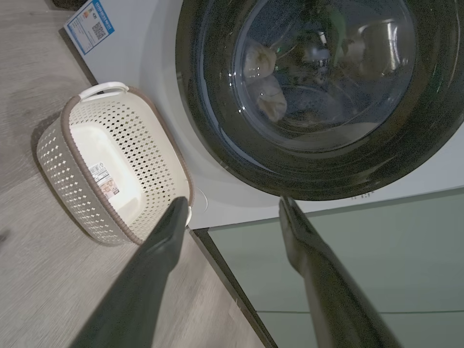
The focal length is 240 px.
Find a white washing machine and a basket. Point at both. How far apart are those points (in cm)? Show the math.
White washing machine: pixel (375, 109), depth ≈ 40.2 cm
Basket: pixel (109, 155), depth ≈ 54.3 cm
Difference in the image plane ≈ 53.6 cm
Depth difference = 54.3 - 40.2 = 14.1 cm
Distance = √(difference in the image plane² + depth difference²) = √(53.6² + 14.1²) = 55.4 cm
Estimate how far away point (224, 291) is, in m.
0.826
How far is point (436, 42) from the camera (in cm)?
32.0
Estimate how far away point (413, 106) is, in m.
0.367
